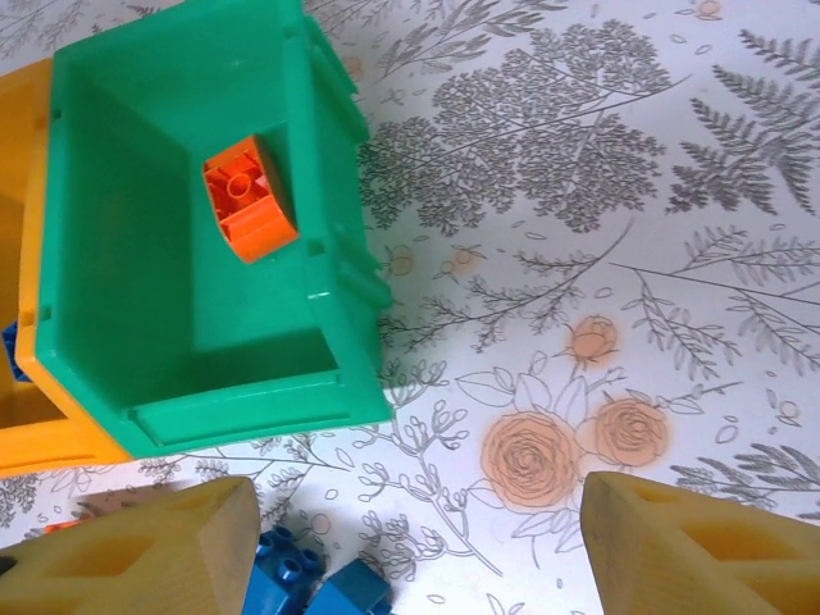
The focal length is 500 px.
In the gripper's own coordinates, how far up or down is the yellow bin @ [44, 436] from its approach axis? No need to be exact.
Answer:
Down: 7 centimeters.
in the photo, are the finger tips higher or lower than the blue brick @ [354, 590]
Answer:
Higher.
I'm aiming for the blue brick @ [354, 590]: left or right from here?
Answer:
Left.
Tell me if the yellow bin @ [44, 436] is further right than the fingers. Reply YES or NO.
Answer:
NO.
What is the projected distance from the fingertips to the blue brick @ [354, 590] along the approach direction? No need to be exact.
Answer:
6 centimeters.
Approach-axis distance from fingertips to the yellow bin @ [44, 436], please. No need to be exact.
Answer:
11 centimeters.
